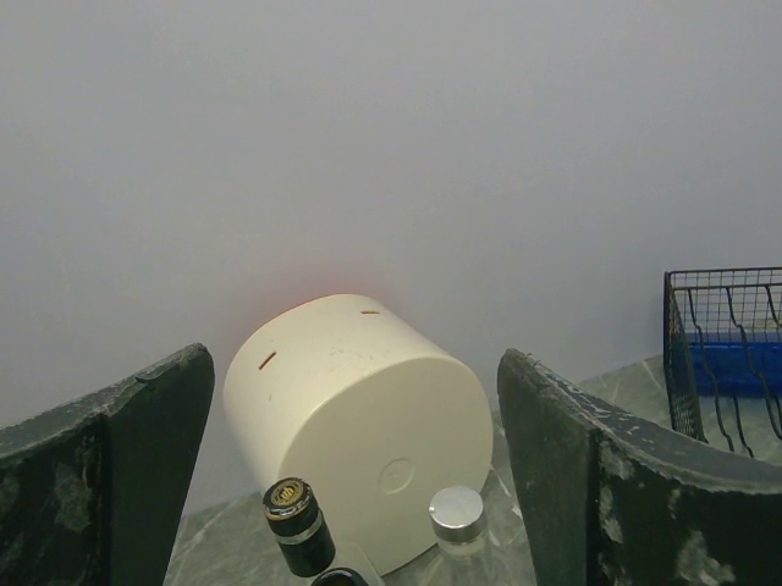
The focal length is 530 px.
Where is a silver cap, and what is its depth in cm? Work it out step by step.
Pixel: (457, 506)
Endpoints: (451, 488), (464, 542)
Apparent size = √((464 - 451)² + (542 - 488)²) = 56 px
Physical size ≈ 3.1 cm
Depth = focal length × physical size / apparent size = 530 × 3.1 / 56 = 29.3 cm
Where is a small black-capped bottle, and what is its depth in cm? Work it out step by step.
Pixel: (298, 528)
Endpoints: (276, 537), (323, 516)
Apparent size = √((323 - 276)² + (537 - 516)²) = 51 px
Physical size ≈ 2.7 cm
Depth = focal length × physical size / apparent size = 530 × 2.7 / 51 = 28.1 cm
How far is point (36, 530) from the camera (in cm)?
7.1
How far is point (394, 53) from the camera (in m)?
0.536
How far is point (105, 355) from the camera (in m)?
0.592
